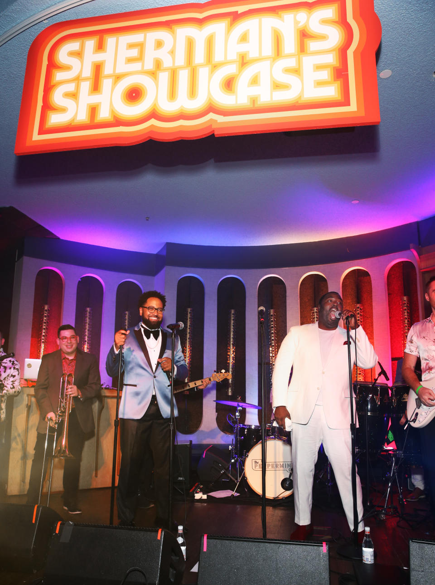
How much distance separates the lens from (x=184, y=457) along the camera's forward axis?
20.1 ft

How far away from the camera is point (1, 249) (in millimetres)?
8500

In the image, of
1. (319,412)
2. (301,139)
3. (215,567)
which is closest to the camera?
(215,567)

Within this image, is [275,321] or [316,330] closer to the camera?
[316,330]

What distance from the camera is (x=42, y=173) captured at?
21.8ft

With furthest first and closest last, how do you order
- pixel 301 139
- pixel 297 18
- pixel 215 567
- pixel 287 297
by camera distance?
pixel 287 297
pixel 301 139
pixel 297 18
pixel 215 567

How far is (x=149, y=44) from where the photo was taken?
305 cm

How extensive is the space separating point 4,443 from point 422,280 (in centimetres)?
671

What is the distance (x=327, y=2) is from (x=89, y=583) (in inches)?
140

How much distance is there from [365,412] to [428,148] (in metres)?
3.49

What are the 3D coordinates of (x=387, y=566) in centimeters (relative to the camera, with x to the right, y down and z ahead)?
(120, 193, 328)

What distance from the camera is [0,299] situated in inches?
335

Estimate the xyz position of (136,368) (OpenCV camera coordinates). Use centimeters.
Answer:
(-77, 73, 445)

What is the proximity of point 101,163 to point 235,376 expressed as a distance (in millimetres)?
4962

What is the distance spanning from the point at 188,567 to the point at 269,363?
6047 mm

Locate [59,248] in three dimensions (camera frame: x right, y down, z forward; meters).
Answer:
(-3.15, -0.88, 9.27)

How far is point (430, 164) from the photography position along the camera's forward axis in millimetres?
6453

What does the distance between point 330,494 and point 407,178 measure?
451 centimetres

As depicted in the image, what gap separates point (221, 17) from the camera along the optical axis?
9.84 ft

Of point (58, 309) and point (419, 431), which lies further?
point (58, 309)

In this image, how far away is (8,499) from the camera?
5.61 metres

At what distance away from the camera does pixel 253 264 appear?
377 inches

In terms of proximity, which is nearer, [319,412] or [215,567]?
[215,567]
